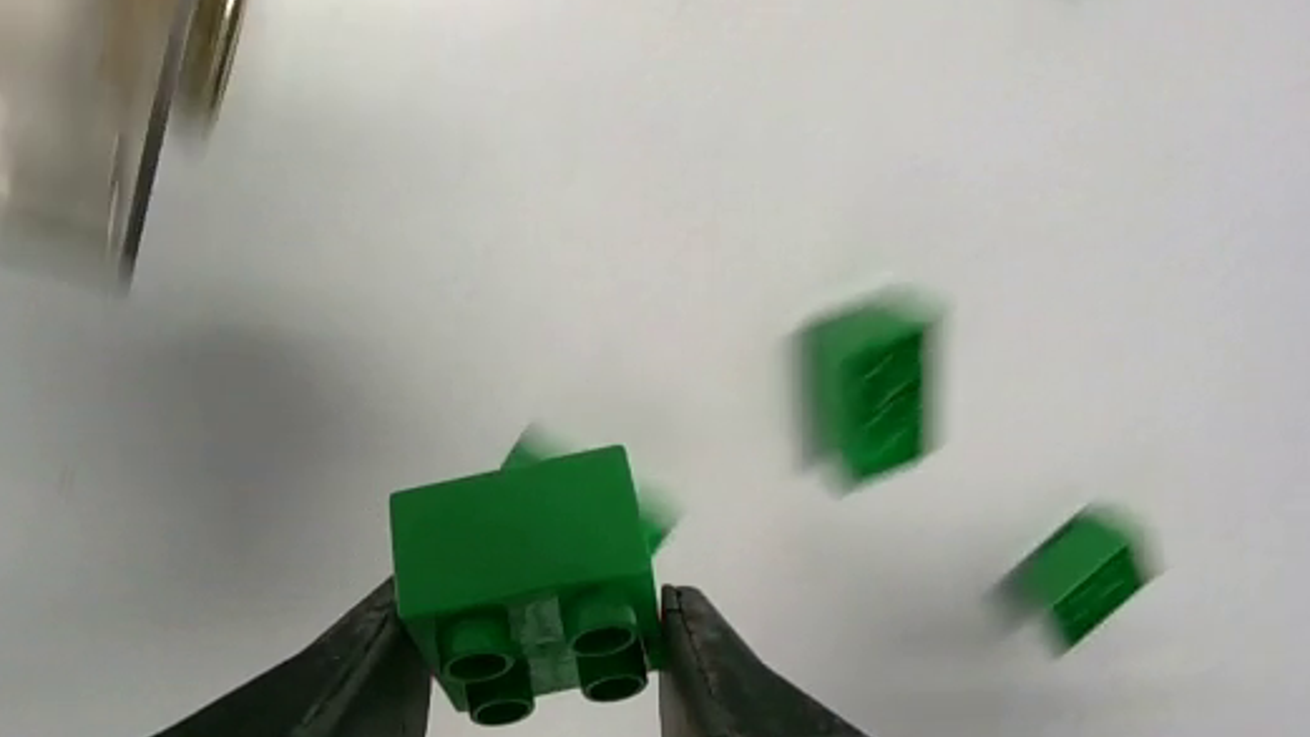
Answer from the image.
> For a person standing opposite the camera and facing it, which side of the green brick at pixel <866, 355> is the green lego at pixel <526, 589> on from their point of view, right or left?
right
> If you reflected this image in a mirror held along its bottom edge, would the reflection show the green lego at pixel <526, 589> to the right or left of the green brick at pixel <866, 355>?
left
